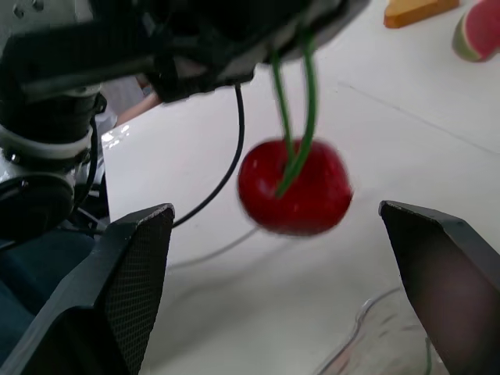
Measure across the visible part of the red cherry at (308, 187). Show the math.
Real span ≈ 2.9 cm
Opposite edges: (238, 187), (350, 187)
Apparent span = 350 - 238 = 112 px
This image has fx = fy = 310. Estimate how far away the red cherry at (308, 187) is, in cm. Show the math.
Distance from the camera = focal length · real span / apparent span = 310 · 2.9 / 112 = 8.0 cm
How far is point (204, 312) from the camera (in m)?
0.273
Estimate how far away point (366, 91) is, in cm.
42.4
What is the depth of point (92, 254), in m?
0.065
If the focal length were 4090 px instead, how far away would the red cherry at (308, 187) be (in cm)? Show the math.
Distance from the camera = focal length · real span / apparent span = 4090 · 2.9 / 112 = 105.9 cm
